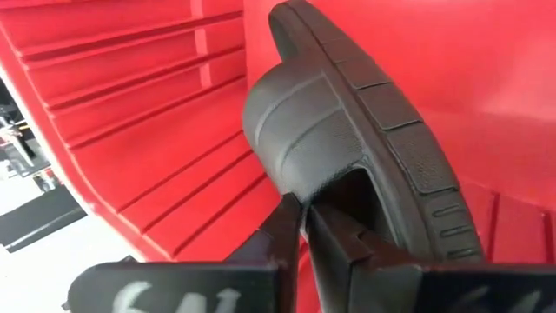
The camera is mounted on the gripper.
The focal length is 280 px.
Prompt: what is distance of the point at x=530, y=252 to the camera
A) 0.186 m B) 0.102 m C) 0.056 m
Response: A

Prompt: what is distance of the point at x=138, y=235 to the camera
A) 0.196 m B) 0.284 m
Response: A

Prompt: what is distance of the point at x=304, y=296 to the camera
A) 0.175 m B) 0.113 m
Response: A

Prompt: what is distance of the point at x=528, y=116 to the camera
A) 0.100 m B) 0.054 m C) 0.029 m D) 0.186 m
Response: D

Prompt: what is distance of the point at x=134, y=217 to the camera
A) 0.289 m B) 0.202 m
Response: B

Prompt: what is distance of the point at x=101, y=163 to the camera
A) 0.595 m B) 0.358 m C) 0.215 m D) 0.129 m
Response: C

